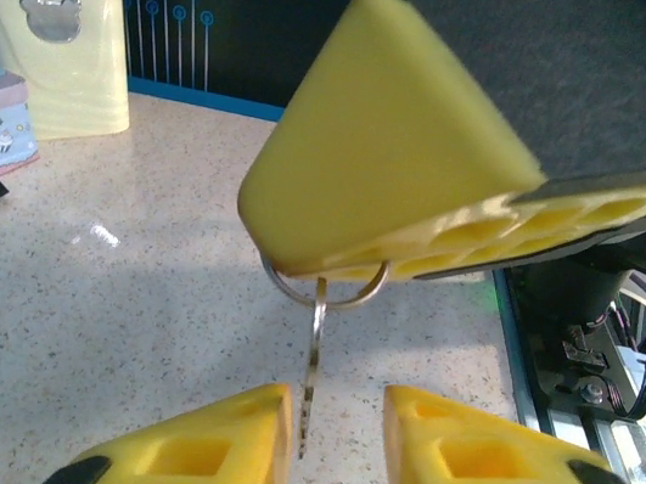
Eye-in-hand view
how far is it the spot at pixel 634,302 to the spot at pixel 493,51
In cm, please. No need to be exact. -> Approx. 42 cm
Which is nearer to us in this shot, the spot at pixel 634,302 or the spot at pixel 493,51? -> The spot at pixel 493,51
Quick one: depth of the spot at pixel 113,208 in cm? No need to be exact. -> Approx. 41 cm
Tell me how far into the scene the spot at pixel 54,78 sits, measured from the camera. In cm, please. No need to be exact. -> Approx. 45 cm
